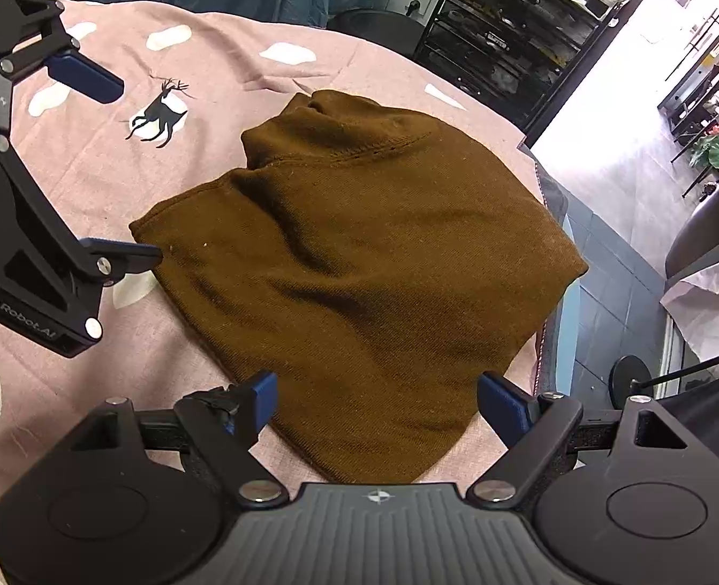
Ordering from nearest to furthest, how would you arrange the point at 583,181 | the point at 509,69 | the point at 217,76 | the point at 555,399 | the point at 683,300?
the point at 555,399
the point at 217,76
the point at 509,69
the point at 683,300
the point at 583,181

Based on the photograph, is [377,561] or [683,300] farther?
[683,300]

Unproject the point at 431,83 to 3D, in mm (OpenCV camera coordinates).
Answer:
(75, -221, 377)

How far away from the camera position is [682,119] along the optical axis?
238.1 centimetres

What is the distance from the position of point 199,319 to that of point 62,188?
0.737 feet

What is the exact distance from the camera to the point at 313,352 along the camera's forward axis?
20.3cm

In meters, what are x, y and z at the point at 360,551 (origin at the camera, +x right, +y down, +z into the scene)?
(0.000, 0.035, 0.046)

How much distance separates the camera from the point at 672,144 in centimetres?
226.0

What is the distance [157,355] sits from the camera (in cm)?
20.3

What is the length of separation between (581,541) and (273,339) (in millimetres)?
175

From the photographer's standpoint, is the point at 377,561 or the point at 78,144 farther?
the point at 78,144

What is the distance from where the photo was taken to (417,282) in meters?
0.22

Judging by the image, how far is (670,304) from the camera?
125.1 centimetres

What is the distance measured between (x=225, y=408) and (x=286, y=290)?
12.9 cm

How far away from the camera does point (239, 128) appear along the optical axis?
304 mm

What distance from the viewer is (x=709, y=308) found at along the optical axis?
3.418ft

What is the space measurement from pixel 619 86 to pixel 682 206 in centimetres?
119.4

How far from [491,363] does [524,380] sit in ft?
0.18

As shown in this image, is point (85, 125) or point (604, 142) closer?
point (85, 125)

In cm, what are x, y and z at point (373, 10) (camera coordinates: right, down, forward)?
(3.4, -85.9, 100.1)

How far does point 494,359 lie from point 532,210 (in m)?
0.11

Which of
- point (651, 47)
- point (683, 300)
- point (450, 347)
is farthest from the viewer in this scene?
point (651, 47)

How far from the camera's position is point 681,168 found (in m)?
2.11
